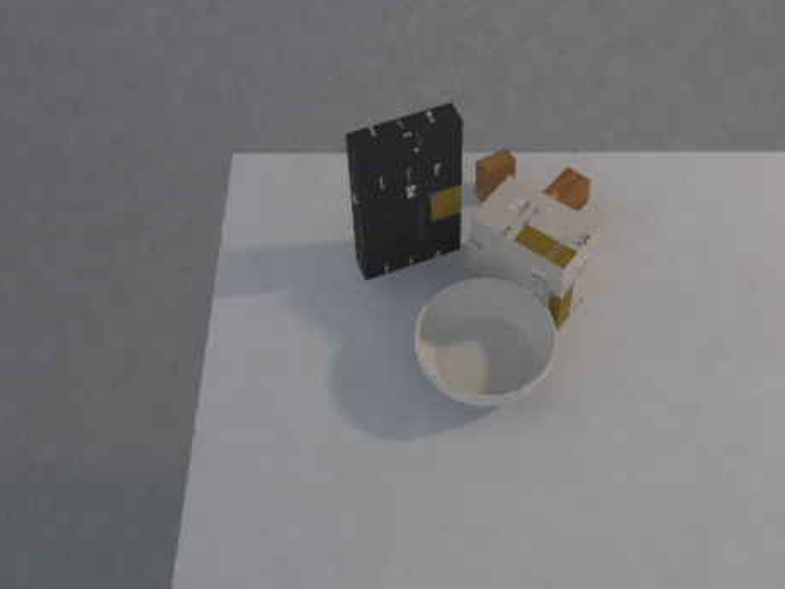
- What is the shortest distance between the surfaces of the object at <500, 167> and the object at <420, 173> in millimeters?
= 49
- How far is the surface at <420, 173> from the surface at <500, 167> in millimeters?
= 142
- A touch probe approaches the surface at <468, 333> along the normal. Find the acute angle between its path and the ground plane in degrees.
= 90
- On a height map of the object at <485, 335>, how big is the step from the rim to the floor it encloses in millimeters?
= 38
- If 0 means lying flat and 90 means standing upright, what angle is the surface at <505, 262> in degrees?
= 90
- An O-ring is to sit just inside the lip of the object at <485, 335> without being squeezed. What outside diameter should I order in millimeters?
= 128
